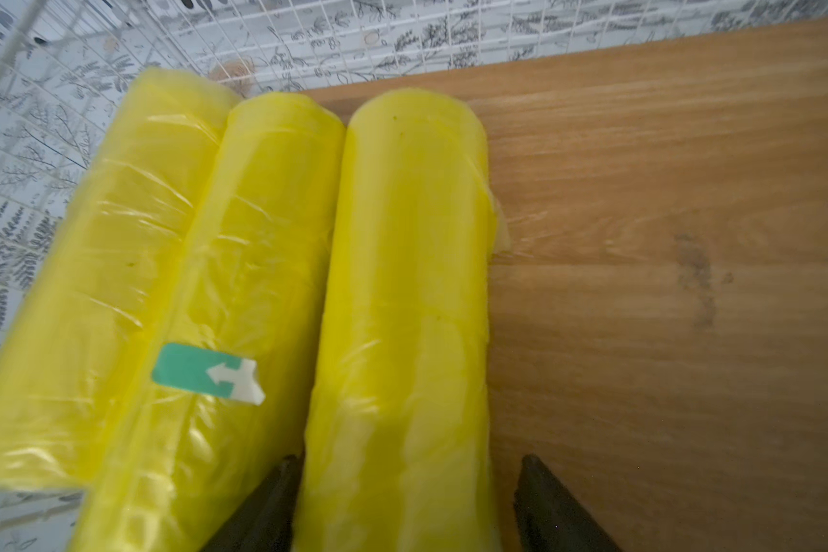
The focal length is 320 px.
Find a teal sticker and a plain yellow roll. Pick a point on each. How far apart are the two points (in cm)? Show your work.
Teal sticker: at (197, 369), depth ≈ 7.9 cm
Plain yellow roll: at (197, 446), depth ≈ 7.5 cm
Gap across the image ≈ 1.6 cm
Depth gap = 7.9 − 7.5 = 0.4 cm
Distance = √(gap across the image² + depth gap²) = √(1.6² + 0.4²) = 1.6 cm
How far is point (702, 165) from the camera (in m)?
0.113
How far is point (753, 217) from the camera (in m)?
0.105
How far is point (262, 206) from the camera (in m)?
0.095
